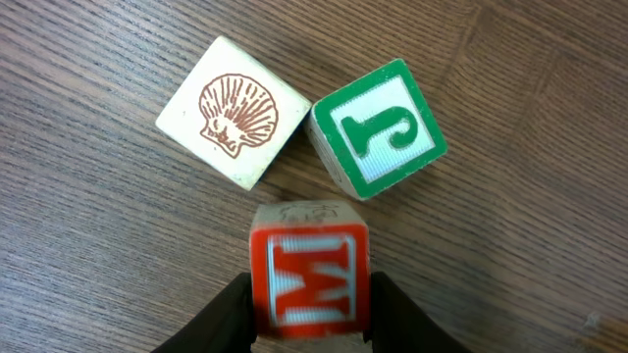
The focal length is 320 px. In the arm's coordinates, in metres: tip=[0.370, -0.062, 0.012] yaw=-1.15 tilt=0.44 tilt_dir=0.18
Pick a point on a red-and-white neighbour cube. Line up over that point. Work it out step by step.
Red-and-white neighbour cube: at (308, 233)
Going straight down, the gripper lands at: (311, 289)
Gap right in the picture ≈ -0.003 m
Gap up in the picture ≈ 0.020 m
Picture right, in the arm's axes = (cos(yaw), sin(yaw)) = (cos(-1.15), sin(-1.15)) = (0.408, -0.913)
Picture up, in the arm's axes = (-sin(yaw), cos(yaw)) = (0.913, 0.408)
Move = gap right × picture right + gap up × picture up = -0.003 × (0.408, -0.913) + 0.020 × (0.913, 0.408) = (0.017, 0.011) m
New position = tip + move = (0.370, -0.062) + (0.017, 0.011) = (0.387, -0.051) m
Distance to move = √(0.017² + 0.011²) = 0.02025 m
Lined up before the move (within 0.02 m)? 0.02025 ≥ 0.02, so no
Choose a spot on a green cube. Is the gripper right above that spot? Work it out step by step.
Green cube: at (371, 127)
Going straight down, the gripper lands at: (311, 289)
Gap right in the picture ≈ 0.015 m
Gap up in the picture ≈ 0.047 m
Picture right, in the arm's axes = (cos(yaw), sin(yaw)) = (cos(-1.15), sin(-1.15)) = (0.408, -0.913)
Picture up, in the arm's axes = (-sin(yaw), cos(yaw)) = (0.913, 0.408)
Move = gap right × picture right + gap up × picture up = 0.015 × (0.408, -0.913) + 0.047 × (0.913, 0.408) = (0.049, 0.005) m
New position = tip + move = (0.370, -0.062) + (0.049, 0.005) = (0.419, -0.057) m
Distance to move = √(0.049² + 0.005²) = 0.049 m
Lined up (within 0.02 m)? 0.049 ≥ 0.02, so no
